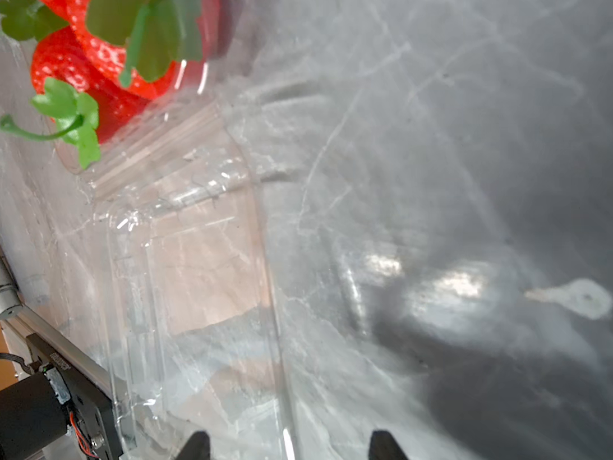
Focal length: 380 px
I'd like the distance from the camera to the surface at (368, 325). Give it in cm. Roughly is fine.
11 centimetres
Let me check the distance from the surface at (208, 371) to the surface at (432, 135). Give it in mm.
144 millimetres
